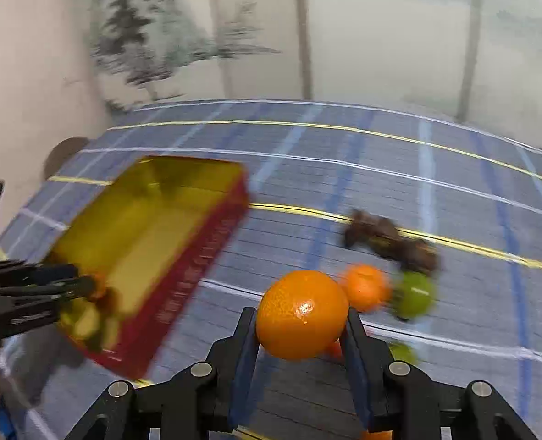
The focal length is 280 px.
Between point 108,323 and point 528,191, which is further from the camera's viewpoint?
point 528,191

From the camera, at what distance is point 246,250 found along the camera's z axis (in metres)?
0.271

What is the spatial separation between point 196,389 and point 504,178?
44.9 centimetres

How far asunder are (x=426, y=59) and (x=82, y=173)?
2.973ft

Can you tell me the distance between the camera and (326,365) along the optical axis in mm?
179

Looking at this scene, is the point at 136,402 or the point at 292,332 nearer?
the point at 136,402

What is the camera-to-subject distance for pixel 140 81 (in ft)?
4.339

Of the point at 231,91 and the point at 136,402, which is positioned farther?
the point at 231,91

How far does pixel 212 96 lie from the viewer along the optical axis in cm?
124.6

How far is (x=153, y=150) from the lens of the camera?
48.3cm

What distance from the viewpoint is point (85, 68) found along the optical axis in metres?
1.335

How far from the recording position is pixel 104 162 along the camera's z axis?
0.498m

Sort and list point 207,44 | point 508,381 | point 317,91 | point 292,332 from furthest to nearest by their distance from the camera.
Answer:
1. point 207,44
2. point 317,91
3. point 508,381
4. point 292,332

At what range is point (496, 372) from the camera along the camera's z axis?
0.139m

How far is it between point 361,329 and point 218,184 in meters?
0.272

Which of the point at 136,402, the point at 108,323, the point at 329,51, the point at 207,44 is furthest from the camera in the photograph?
the point at 207,44

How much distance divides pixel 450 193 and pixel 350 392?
0.264 meters

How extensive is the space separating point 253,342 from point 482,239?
0.267 metres

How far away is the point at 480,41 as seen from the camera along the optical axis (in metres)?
0.489

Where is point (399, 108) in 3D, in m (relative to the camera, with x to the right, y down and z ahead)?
(0.387, -0.356, 0.763)

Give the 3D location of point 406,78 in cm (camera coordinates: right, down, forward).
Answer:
(38.3, -42.8, 68.7)

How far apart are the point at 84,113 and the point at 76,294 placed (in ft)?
5.985

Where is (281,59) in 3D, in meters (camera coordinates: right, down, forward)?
(0.023, -0.552, 0.857)
